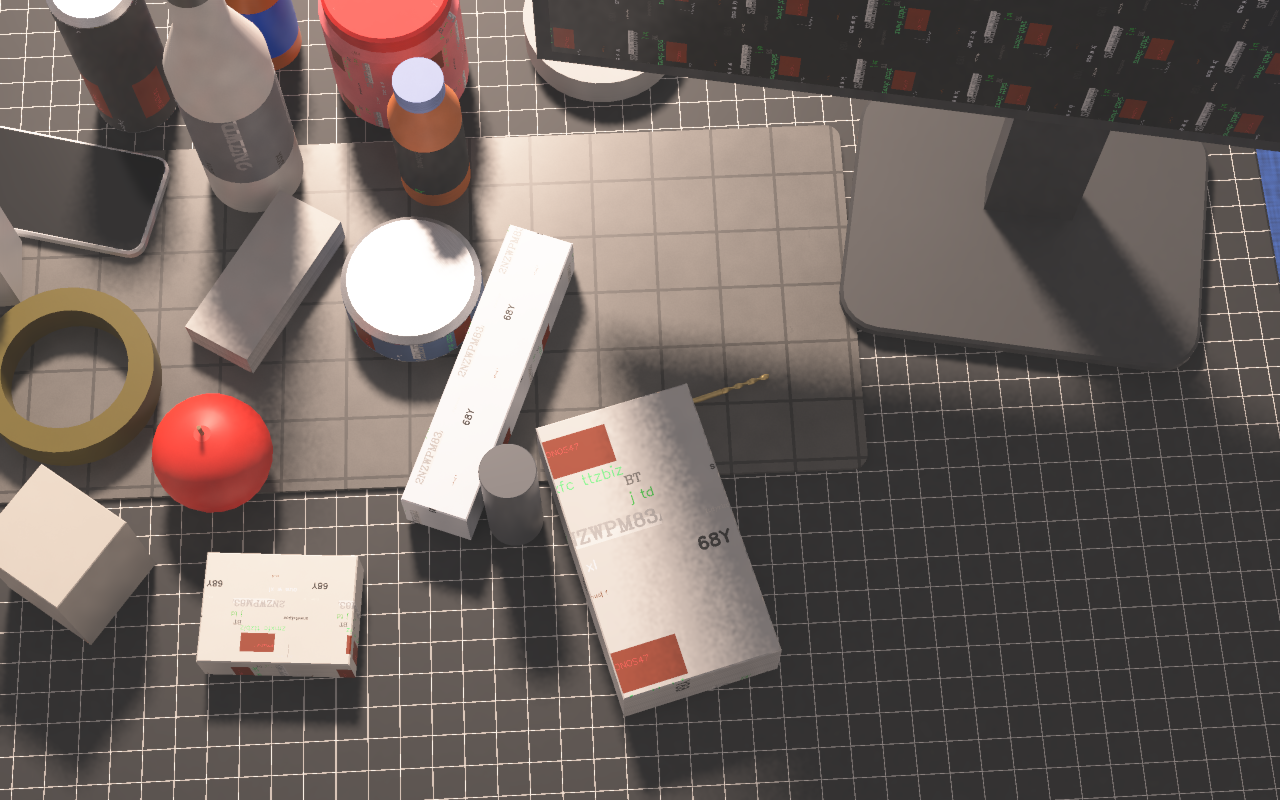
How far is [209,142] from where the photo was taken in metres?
1.246

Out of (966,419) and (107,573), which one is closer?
(107,573)

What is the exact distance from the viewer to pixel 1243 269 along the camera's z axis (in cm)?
131.6

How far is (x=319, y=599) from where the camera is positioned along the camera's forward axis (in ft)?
3.963

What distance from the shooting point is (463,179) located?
1.318 metres

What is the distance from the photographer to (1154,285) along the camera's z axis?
129.8 centimetres

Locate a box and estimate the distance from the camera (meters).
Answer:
[489,380], 1.245 meters

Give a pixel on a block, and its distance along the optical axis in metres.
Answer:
[69, 554], 1.167 metres

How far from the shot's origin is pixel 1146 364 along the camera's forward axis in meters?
1.280

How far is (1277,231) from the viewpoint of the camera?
201.9 cm

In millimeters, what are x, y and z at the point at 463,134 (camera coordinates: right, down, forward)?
(-107, -161, 1283)

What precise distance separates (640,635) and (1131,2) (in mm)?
430

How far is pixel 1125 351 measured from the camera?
128.2 centimetres

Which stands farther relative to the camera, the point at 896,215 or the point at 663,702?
the point at 896,215

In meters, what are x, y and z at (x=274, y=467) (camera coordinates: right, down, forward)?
(-0.218, 0.040, 1.265)

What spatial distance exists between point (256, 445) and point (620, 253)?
25.9 centimetres

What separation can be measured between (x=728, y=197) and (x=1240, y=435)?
1.131 ft

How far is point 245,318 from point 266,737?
0.827 feet
